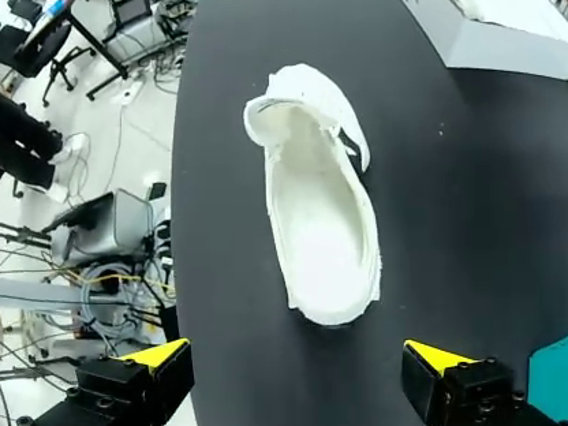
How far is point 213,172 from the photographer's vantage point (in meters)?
0.356

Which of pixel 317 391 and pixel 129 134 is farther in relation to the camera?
pixel 129 134

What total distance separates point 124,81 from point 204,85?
1.698m

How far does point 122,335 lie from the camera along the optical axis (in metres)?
0.860

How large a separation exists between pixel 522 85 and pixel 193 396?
654 millimetres

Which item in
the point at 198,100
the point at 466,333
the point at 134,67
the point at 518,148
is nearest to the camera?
the point at 466,333

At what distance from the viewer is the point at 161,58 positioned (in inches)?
61.99

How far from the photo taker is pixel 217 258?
0.323 m

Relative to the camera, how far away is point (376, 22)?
1.271 feet

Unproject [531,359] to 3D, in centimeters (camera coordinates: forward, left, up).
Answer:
(20.8, -28.8, -16.1)

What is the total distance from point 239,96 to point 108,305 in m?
0.990

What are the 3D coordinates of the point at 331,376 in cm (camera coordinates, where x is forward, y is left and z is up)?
(26.3, -4.8, -16.9)

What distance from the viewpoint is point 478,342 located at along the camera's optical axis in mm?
239

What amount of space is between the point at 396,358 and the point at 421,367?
211mm

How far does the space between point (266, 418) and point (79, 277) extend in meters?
0.961

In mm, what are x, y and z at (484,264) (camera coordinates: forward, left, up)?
(262, -222, -51)

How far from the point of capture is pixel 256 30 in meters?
0.427

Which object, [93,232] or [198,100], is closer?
[198,100]

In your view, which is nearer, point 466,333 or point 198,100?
point 466,333

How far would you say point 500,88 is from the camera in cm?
31.6

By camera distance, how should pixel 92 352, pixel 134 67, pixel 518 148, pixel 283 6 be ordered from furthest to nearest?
pixel 134 67, pixel 92 352, pixel 283 6, pixel 518 148

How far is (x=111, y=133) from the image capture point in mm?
1501

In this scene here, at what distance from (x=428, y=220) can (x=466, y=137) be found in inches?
5.14
